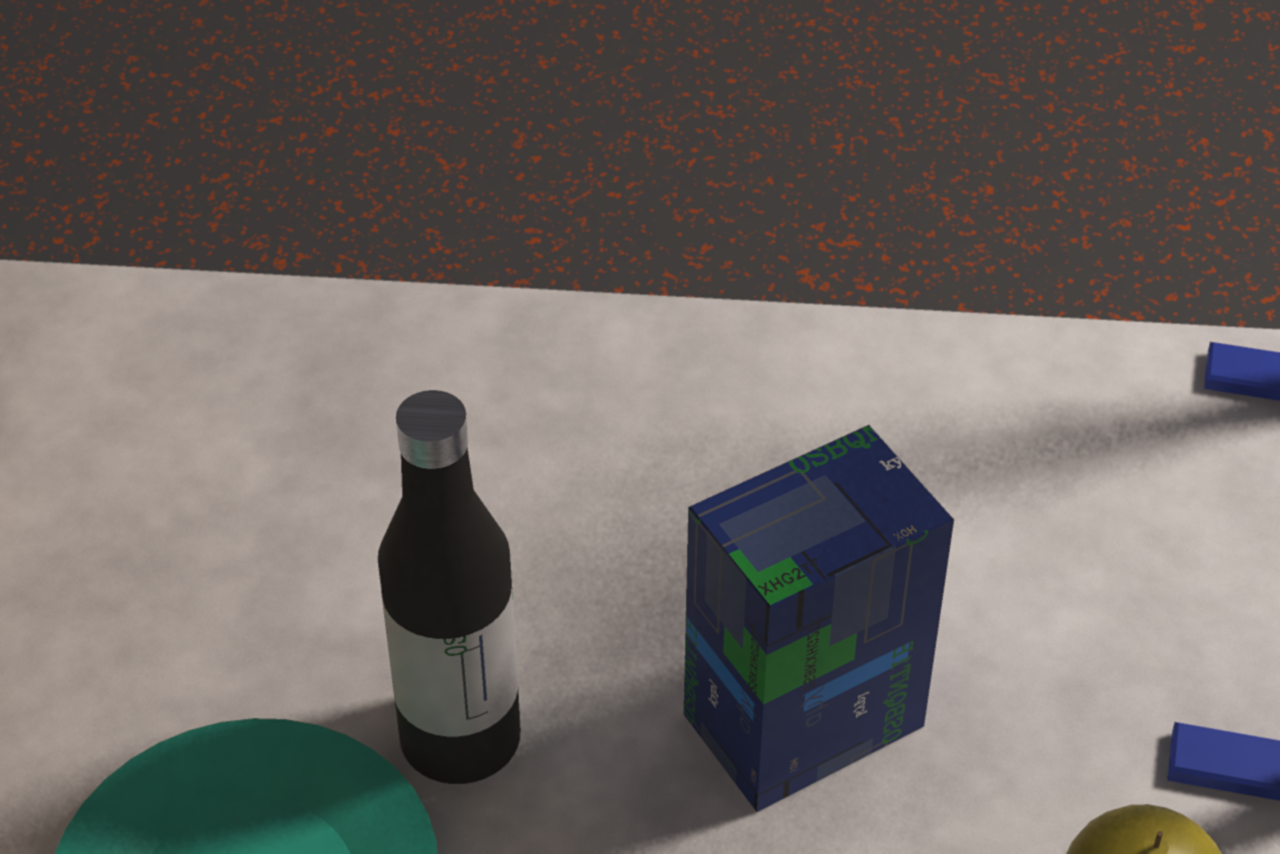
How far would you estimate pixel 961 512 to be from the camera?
51.67 inches

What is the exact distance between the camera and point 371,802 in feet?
3.850

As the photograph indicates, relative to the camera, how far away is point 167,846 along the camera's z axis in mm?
1166

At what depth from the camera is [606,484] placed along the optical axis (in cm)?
132.6

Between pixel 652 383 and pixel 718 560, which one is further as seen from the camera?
pixel 652 383

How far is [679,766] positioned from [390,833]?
145 mm

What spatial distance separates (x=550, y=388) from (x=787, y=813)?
30.6 cm

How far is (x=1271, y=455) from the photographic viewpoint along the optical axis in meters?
1.340

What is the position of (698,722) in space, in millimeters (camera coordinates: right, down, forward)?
(29, 145, 1207)

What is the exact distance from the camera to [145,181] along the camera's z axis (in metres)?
2.408

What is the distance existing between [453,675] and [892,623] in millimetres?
203

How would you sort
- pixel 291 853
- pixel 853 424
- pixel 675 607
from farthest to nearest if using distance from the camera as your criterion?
pixel 853 424, pixel 675 607, pixel 291 853

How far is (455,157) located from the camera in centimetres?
243.2

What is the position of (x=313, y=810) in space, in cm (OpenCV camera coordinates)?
(-15.6, 18.4, 117.9)

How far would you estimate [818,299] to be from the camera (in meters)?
2.297

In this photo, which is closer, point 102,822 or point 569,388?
point 102,822

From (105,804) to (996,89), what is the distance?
1.559 metres
